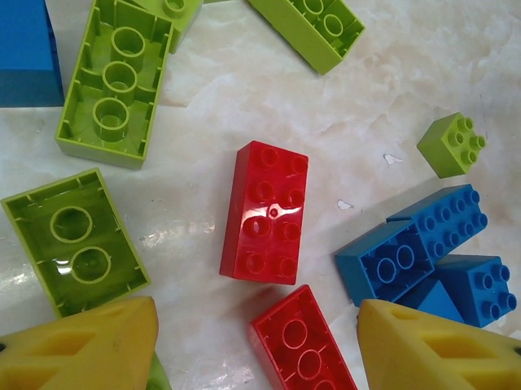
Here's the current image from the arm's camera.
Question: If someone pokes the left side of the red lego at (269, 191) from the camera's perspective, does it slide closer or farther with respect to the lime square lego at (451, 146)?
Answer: closer

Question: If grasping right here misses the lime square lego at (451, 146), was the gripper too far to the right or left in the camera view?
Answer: left

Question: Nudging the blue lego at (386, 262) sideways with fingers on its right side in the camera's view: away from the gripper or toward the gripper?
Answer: toward the gripper

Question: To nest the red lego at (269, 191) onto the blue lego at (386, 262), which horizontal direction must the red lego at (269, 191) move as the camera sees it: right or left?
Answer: right

